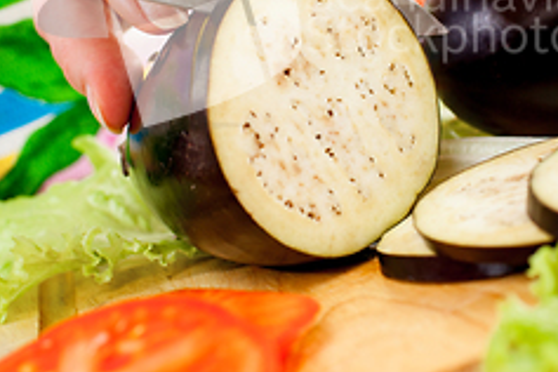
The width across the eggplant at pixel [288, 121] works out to 9.6 cm.
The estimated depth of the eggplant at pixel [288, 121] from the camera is 47.6 cm.
